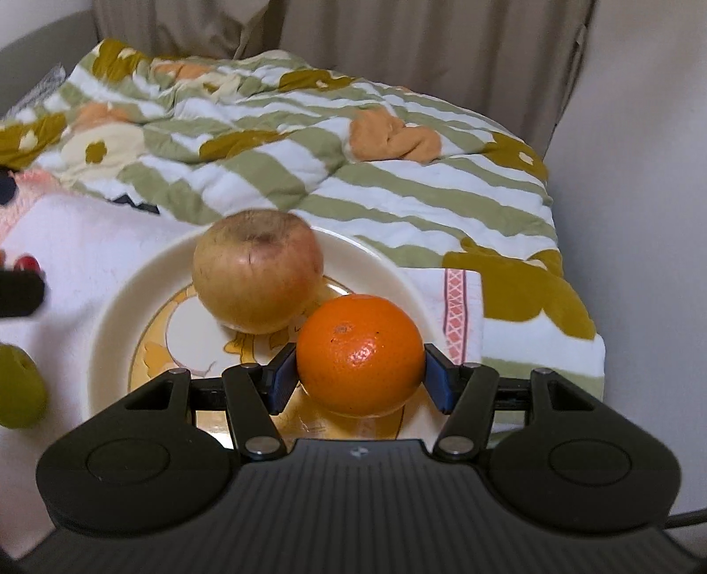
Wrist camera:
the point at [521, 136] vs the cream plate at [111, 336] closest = cream plate at [111, 336]
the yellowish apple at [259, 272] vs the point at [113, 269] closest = yellowish apple at [259, 272]
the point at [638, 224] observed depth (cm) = 49.2
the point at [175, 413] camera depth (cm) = 6.4
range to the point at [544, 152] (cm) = 102.0
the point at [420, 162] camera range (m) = 0.696
